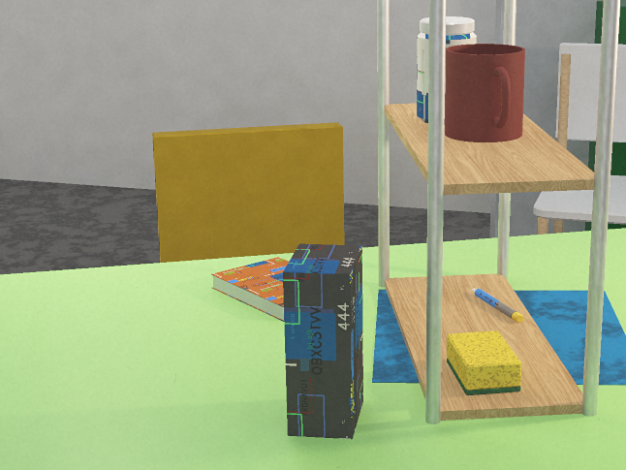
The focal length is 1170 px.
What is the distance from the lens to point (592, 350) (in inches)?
48.03

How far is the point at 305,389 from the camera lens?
3.922 ft

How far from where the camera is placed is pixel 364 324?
4.960ft

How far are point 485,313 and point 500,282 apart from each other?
124 mm

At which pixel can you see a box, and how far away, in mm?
[324,340], 1176 mm

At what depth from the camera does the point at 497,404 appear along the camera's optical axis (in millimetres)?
1250

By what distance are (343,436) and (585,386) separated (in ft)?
0.87

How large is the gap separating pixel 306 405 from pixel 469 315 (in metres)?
0.37

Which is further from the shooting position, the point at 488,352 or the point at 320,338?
the point at 488,352

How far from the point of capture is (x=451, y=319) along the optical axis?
4.895ft

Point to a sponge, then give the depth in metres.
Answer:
(484, 362), 1.269 metres

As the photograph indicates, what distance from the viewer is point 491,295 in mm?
1574

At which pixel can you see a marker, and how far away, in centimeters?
(498, 305), 151.1 centimeters

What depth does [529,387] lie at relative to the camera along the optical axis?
1.29 m

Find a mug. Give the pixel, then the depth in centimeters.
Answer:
(485, 92), 132.4 centimeters

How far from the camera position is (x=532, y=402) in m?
1.25

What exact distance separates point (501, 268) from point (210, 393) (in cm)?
52.1

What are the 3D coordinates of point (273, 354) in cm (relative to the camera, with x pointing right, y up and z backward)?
(-4.8, -14.5, -142.4)

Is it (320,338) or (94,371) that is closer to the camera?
(320,338)

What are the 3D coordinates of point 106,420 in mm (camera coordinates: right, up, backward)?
(-223, -199, -1261)
